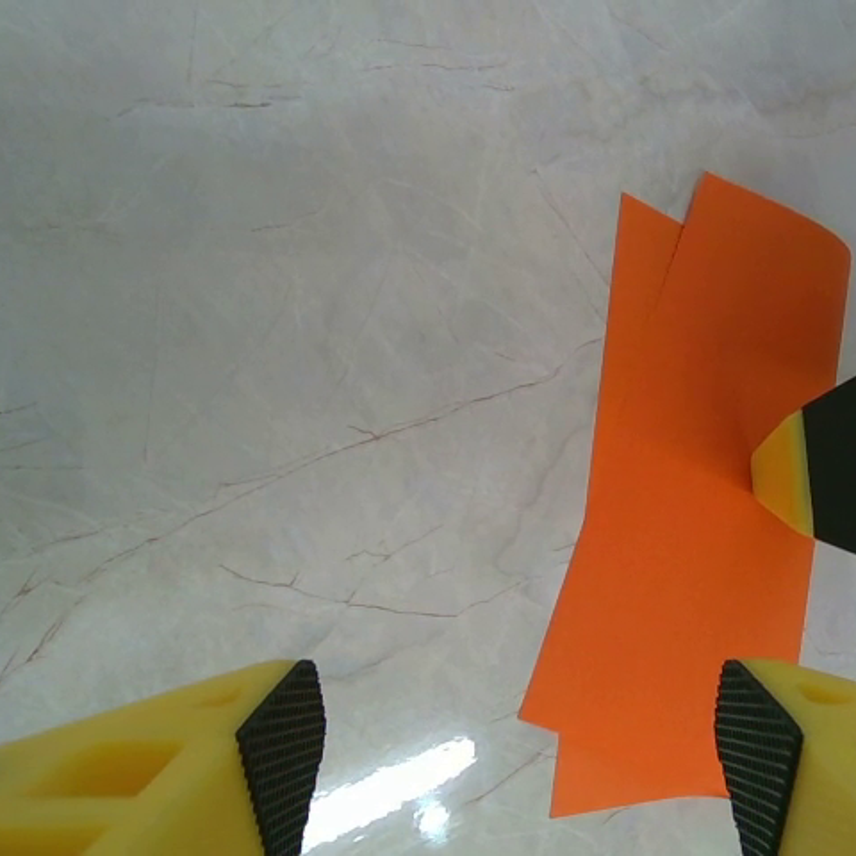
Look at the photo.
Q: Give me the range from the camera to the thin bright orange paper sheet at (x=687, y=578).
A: 22.7 cm
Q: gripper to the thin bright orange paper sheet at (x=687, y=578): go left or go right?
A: right
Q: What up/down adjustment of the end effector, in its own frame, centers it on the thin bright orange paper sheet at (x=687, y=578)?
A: down by 7.0 cm
